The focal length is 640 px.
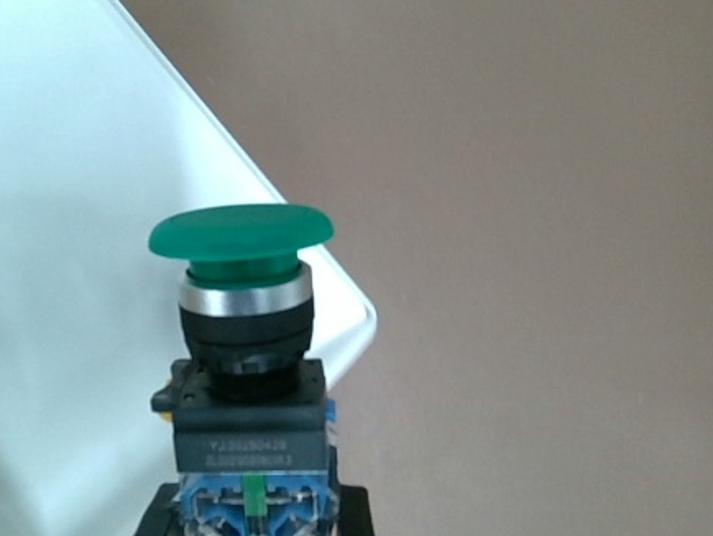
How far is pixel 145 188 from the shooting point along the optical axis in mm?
307

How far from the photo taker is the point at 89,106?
0.31 meters

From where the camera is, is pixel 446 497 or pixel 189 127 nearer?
pixel 189 127

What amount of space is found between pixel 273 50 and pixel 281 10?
0.083 feet

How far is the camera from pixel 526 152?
0.41 metres

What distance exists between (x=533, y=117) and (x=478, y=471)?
22.5 centimetres

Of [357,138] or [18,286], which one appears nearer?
[18,286]

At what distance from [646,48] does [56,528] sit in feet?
1.47

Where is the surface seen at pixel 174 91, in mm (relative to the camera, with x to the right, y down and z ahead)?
(-90, -87, 312)

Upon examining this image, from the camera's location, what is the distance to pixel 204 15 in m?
0.39

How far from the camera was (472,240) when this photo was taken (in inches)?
15.89

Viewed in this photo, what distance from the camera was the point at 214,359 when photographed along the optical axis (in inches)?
4.91

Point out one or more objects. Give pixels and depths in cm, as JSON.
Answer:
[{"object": "button", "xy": [242, 329], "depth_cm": 12.1}]

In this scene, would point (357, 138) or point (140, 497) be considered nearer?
point (140, 497)

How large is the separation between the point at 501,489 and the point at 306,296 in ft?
1.04

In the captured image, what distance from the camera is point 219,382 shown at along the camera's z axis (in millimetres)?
127

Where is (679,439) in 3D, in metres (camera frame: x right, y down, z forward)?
(0.206, 0.111, 0.418)

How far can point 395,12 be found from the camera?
40.5 cm
